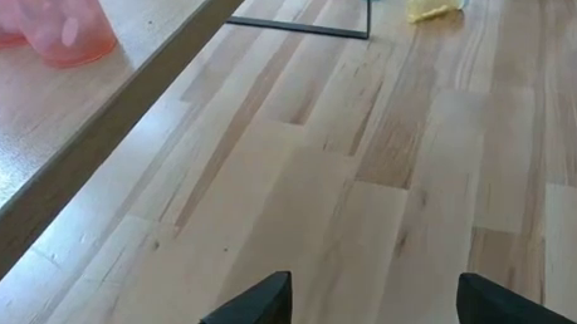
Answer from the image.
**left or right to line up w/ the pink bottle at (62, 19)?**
Left

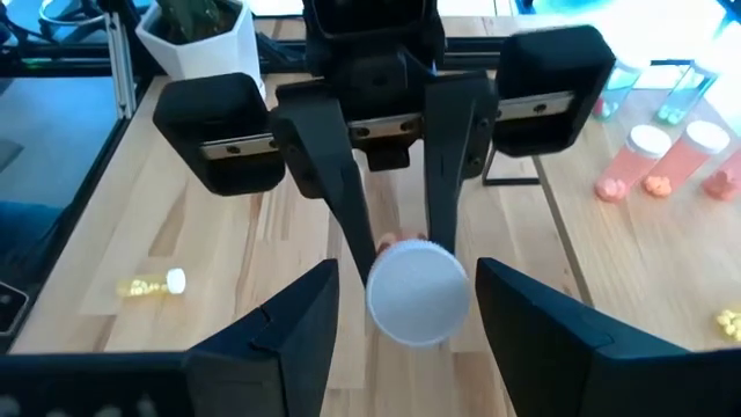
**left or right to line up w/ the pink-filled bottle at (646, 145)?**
Right

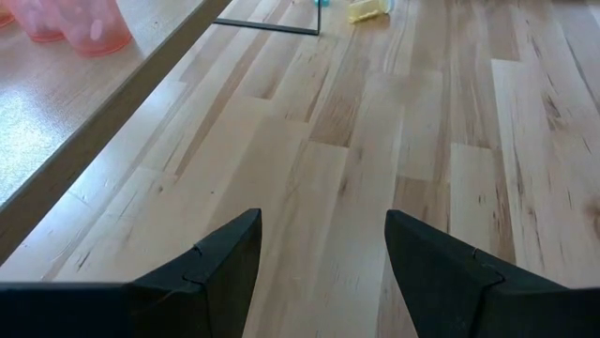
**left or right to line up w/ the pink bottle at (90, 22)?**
Left

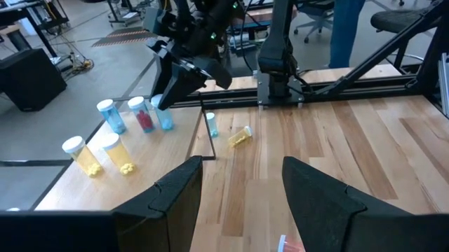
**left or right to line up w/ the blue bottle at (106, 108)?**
Left

